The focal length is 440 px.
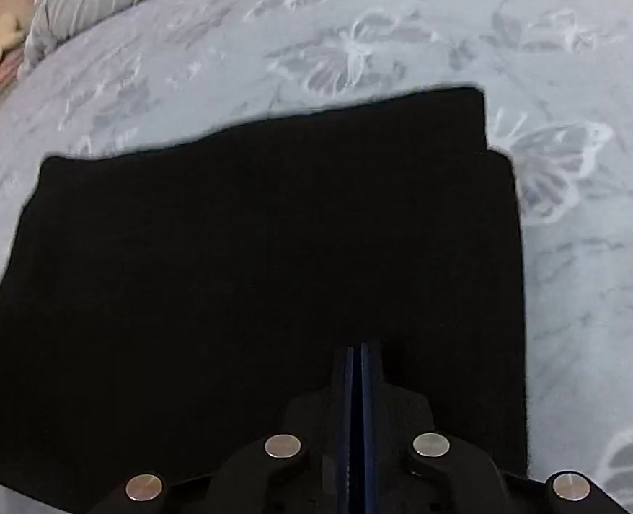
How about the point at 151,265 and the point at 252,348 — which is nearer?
the point at 252,348

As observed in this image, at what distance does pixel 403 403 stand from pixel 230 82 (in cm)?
35.0

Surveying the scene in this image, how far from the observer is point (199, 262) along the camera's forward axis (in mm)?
200

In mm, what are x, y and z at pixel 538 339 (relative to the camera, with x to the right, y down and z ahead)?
(83, 32, 152)

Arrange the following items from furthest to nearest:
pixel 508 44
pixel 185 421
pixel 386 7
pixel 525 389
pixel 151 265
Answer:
1. pixel 386 7
2. pixel 508 44
3. pixel 151 265
4. pixel 185 421
5. pixel 525 389

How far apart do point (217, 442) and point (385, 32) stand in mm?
326

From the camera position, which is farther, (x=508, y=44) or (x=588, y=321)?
(x=508, y=44)

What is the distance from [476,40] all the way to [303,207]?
20.6cm

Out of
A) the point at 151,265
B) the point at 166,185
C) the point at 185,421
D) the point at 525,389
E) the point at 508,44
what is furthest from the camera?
the point at 508,44

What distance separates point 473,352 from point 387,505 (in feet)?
0.28

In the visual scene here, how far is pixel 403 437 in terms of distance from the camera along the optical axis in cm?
8.4

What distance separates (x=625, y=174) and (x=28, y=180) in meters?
0.57

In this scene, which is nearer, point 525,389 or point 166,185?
point 525,389

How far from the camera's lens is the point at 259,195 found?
206 millimetres

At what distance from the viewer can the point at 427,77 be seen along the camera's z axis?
0.903ft

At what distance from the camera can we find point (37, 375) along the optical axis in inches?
7.99

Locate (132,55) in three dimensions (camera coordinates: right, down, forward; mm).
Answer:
(-281, -295, 580)

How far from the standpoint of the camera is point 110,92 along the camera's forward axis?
1.672 feet

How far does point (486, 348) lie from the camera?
0.458 ft

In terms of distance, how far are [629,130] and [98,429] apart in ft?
1.00

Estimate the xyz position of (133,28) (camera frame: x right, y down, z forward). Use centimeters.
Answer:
(-35.7, -42.6, 72.0)

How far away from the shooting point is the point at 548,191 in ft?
0.62

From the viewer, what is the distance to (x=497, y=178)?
168mm
